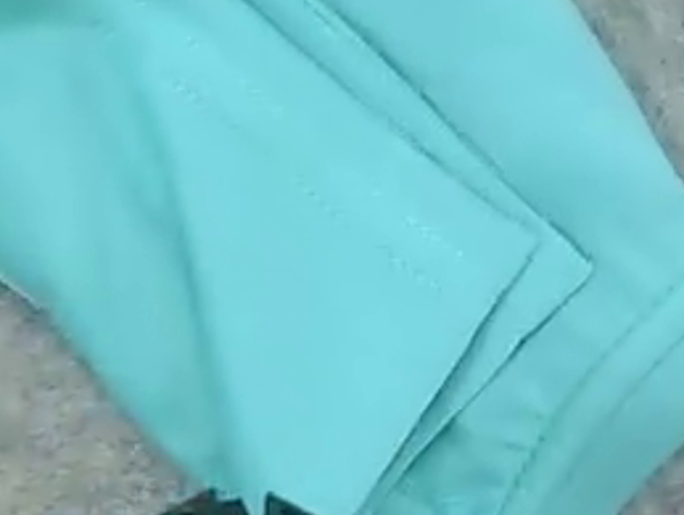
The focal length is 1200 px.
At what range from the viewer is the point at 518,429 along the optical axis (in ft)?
0.710

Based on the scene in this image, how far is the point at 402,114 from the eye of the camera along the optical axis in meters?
0.212

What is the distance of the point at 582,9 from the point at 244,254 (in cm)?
7.6

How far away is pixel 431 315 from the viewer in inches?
8.30

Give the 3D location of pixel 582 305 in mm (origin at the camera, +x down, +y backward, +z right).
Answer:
(9, -216, 43)

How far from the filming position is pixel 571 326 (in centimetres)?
21.6

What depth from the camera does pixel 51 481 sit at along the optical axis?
228 mm

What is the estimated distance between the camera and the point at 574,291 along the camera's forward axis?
215mm

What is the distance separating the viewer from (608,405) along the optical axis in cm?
21.5

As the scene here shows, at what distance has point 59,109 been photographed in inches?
8.16

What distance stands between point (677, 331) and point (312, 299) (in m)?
0.065

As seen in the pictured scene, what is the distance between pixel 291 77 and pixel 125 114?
0.096 ft

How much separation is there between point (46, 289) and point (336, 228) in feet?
0.171

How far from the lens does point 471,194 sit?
0.696ft

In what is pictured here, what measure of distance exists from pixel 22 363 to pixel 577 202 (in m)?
0.106

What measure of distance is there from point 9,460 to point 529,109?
0.383 feet

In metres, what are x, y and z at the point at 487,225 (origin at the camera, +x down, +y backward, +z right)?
(-0.005, -0.212, 0.025)

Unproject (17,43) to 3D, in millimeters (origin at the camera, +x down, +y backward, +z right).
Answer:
(-36, -206, -55)
